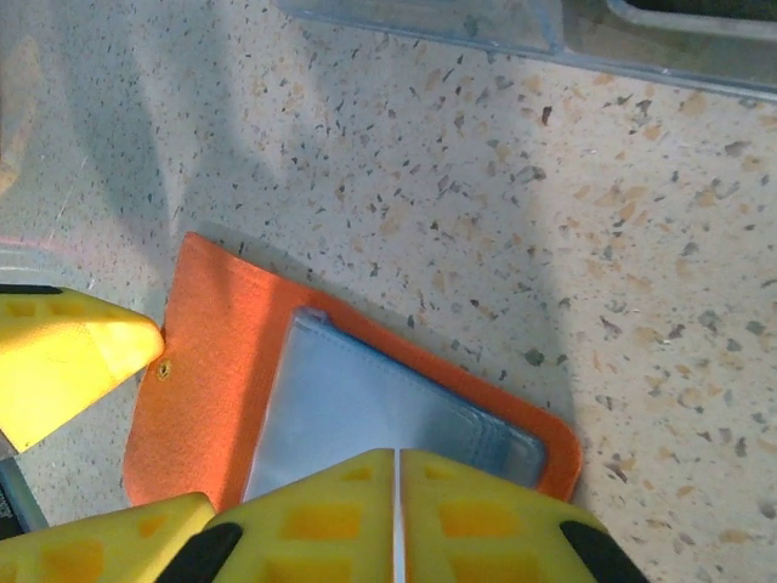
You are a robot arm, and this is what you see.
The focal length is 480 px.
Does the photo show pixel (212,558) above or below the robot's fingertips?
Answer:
In the photo, pixel (212,558) is below the robot's fingertips.
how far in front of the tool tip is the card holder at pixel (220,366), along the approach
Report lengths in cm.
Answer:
Still 5.9 cm.
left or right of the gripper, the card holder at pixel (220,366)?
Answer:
Left.
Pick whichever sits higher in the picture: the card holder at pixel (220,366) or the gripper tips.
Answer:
In the picture, the card holder at pixel (220,366) appears higher than the gripper tips.
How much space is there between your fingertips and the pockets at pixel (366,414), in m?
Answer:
Estimated at 0.023 m.
